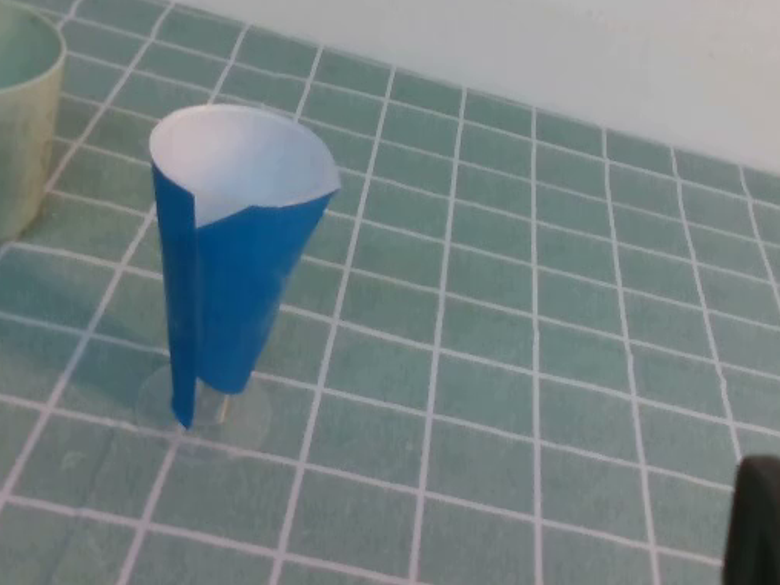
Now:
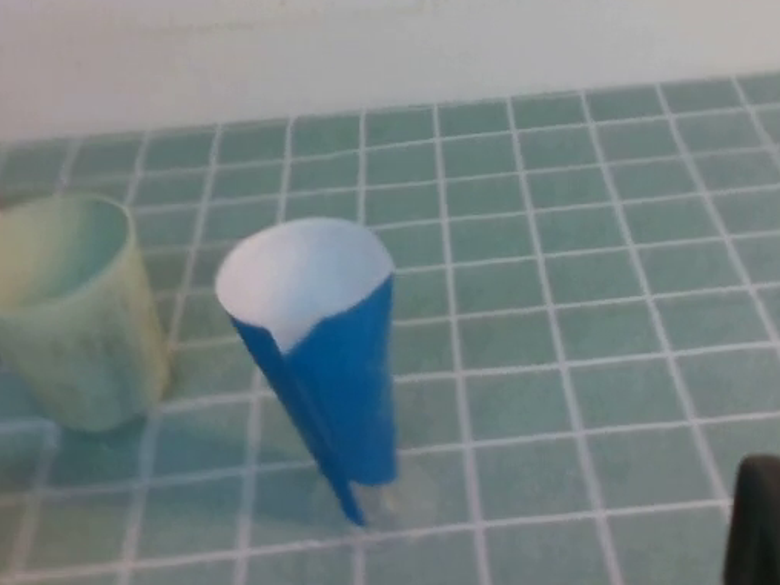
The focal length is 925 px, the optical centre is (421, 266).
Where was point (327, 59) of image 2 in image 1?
out of view
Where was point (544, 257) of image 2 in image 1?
[451, 245]
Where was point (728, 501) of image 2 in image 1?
[540, 519]
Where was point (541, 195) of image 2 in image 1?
[467, 188]
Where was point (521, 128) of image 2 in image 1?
[468, 120]
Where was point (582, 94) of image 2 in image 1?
[534, 111]
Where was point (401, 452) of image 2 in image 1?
[253, 372]
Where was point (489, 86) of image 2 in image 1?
[451, 70]
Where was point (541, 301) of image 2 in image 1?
[436, 284]
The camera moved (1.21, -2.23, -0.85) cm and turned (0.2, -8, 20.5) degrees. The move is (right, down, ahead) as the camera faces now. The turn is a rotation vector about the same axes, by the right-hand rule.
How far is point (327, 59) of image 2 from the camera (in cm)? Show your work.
Same point in image 1: out of view, so can't triangulate
Depth by eye ≈ 62.5 cm
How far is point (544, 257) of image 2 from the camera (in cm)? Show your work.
Same point in image 1: (451, 245)
Lens distortion: small
Without the rotation = (451, 245) rotated by (-0.2, 8, -20.5) degrees = (570, 215)
Parallax in y = 215 - 257 = -42 px
Pixels from centre = 215 - 266 = -51 px
Depth = (focal length * move down - pixels from centre * move ahead) / parallax = (925 * (-2.23) - (-51) * (-0.85)) / (-42) = (-2062.75 - 43.35) / (-42) = -2106.1 / (-42) = 50.1 cm
